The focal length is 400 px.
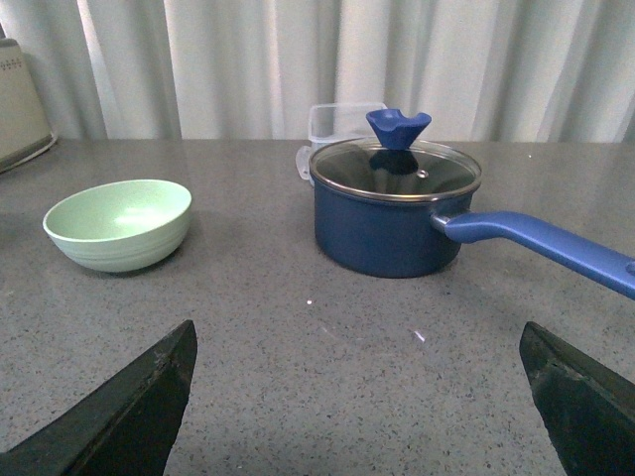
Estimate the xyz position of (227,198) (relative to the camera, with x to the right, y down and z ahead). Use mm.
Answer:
(-125, -61, 545)

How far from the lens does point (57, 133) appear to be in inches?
30.78

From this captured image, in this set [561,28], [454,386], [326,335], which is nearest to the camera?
[454,386]

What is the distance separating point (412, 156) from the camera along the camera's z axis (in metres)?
0.388

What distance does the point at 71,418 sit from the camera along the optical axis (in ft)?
0.217

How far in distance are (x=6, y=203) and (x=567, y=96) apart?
3.166ft

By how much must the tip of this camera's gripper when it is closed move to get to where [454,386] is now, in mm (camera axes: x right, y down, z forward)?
(88, 78, 175)

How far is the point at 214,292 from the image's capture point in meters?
0.366

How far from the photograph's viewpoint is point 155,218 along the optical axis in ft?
1.496

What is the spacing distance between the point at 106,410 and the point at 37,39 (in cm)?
88.3

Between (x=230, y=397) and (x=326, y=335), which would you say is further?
(x=326, y=335)

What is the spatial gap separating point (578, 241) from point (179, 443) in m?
0.284

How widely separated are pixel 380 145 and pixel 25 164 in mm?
616

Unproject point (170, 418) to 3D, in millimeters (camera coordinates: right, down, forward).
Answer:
(-32, 38, 85)

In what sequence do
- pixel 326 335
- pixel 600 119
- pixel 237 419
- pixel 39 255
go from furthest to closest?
1. pixel 600 119
2. pixel 39 255
3. pixel 326 335
4. pixel 237 419

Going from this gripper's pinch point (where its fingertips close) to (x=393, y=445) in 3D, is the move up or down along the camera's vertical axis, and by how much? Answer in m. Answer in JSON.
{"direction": "down", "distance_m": 0.101}

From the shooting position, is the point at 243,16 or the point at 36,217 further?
the point at 243,16

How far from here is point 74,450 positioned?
0.196 ft

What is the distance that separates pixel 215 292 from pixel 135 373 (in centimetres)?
29.4

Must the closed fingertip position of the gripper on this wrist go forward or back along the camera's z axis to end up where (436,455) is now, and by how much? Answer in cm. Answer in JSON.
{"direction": "forward", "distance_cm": 13.2}

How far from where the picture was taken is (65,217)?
0.388m

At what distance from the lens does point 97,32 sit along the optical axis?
2.234ft

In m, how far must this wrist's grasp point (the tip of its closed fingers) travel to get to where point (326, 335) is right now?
0.224

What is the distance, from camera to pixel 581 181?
1.975ft

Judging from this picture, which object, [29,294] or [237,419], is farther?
[29,294]

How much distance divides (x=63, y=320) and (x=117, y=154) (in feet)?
1.538

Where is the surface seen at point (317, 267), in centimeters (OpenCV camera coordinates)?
(-0.1, 2.5, 40.1)
